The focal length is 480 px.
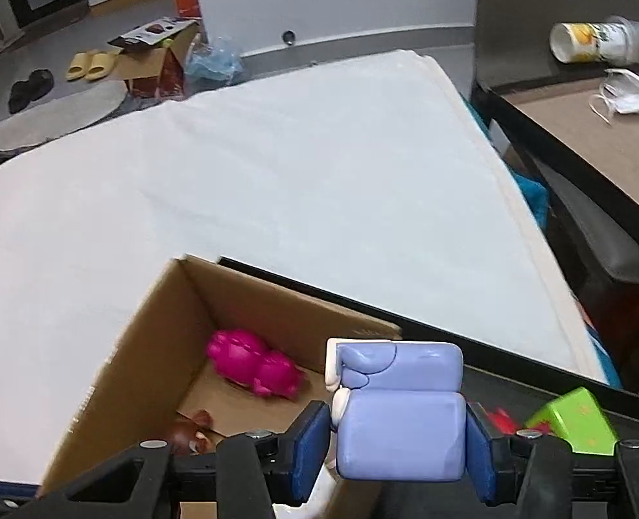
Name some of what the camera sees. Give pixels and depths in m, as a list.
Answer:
- lavender toy (397, 420): 0.116 m

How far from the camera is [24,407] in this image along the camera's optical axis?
1.170ft

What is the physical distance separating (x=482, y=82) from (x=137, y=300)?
0.53 meters

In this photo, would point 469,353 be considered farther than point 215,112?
No

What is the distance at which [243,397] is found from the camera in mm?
322

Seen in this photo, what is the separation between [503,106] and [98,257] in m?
0.47

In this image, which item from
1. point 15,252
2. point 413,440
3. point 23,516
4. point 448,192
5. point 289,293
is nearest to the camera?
point 23,516

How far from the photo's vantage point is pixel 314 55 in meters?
1.48

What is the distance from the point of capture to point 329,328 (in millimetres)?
267

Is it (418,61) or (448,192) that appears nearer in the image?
(448,192)

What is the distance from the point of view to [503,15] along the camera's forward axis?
23.49 inches

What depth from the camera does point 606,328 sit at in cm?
53.5

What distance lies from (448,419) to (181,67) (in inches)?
60.17

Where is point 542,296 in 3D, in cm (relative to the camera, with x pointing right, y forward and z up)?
(17.2, 34.6, -2.7)

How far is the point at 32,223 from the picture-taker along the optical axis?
1.675 feet

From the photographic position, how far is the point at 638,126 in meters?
0.51

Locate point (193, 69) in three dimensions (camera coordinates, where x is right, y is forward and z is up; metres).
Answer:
(-0.391, 1.337, 0.568)
